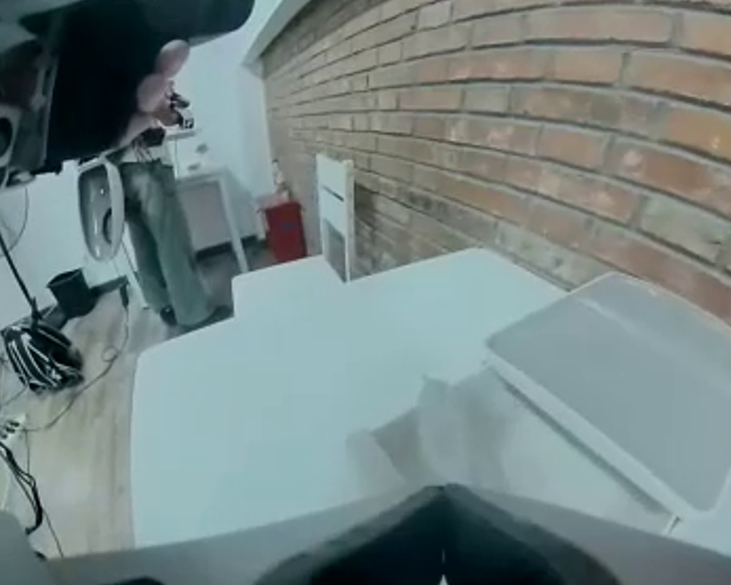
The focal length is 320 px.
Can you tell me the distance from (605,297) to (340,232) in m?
0.903

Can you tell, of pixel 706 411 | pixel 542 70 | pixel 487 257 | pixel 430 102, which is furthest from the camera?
pixel 430 102

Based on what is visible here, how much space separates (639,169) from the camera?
0.950ft

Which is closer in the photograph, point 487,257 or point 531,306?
point 531,306

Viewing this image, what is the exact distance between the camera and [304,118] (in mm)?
1417

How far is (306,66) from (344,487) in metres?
1.525

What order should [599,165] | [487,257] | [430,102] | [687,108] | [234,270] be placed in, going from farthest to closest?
[234,270]
[430,102]
[487,257]
[599,165]
[687,108]

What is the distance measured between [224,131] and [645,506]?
106.38 inches

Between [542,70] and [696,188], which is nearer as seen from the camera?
[696,188]

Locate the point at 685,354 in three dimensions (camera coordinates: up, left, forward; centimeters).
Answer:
(-4.6, -26.8, 18.0)

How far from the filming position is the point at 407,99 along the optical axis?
27.41 inches

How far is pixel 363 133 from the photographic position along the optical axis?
0.936m

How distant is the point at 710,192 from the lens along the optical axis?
21.5cm

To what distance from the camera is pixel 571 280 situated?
0.422 m

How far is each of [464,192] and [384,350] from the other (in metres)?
0.404

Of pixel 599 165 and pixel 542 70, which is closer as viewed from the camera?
pixel 599 165

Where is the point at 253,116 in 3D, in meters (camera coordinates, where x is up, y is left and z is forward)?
(1.260, 0.837, 2.221)

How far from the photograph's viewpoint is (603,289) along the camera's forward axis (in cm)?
27.8

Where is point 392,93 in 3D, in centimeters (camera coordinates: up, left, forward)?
(49.6, -4.8, 74.3)

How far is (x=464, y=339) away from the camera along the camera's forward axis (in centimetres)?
35.9

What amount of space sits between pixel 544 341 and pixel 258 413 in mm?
266

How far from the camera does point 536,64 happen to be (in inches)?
15.02

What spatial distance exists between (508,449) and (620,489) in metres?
0.084
